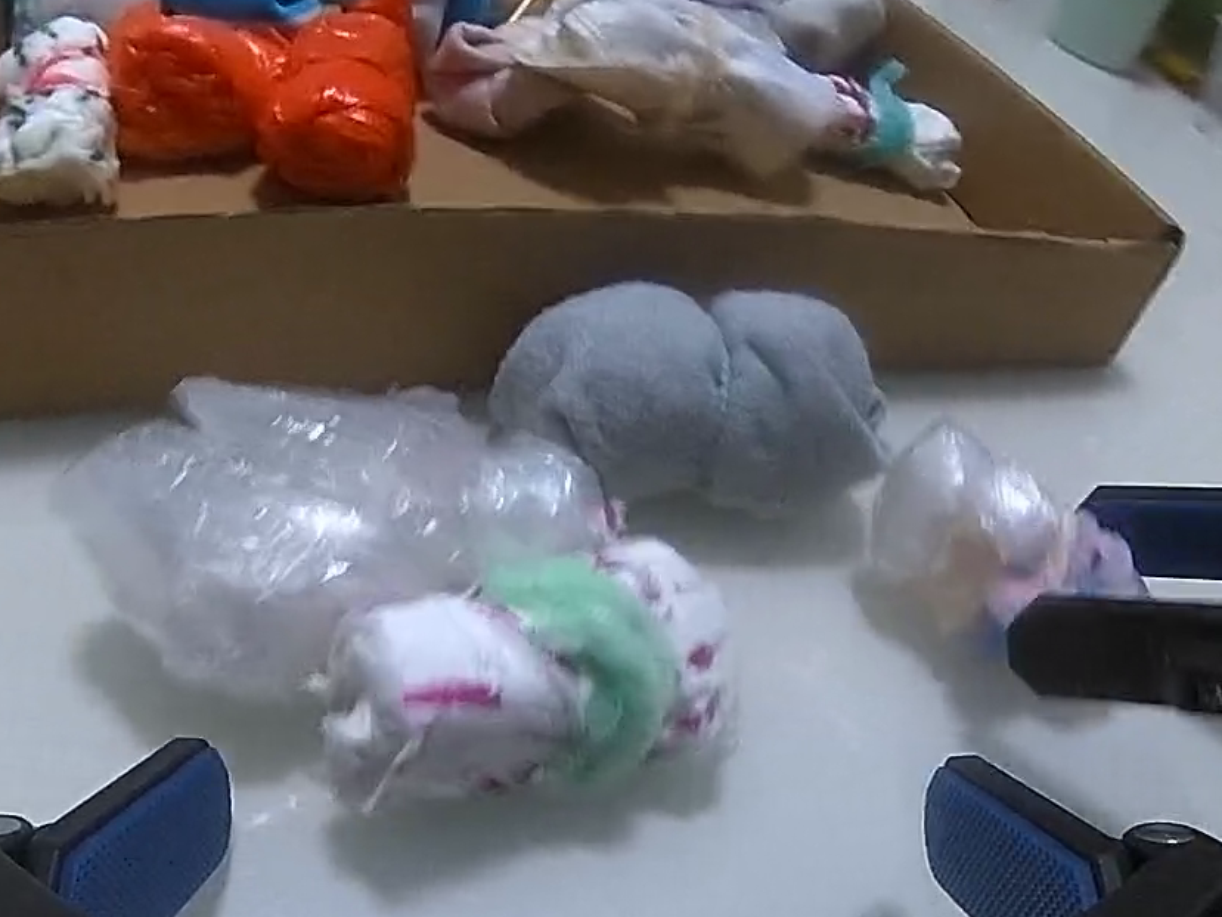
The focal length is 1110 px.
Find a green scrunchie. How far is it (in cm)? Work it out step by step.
Location: (576, 615)
Edge pixels: (550, 559), (639, 762)
Size in the image = √((639 - 550)² + (762 - 559)²) = 222 px
True size ≈ 3.2 cm
Distance from the camera = focal length × true size / size in the image = 1110 × 3.2 / 222 = 16.0 cm
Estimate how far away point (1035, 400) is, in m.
0.28
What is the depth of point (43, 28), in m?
0.25
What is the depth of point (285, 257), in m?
0.19
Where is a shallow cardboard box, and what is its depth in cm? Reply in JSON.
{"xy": [1044, 254], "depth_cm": 25.8}
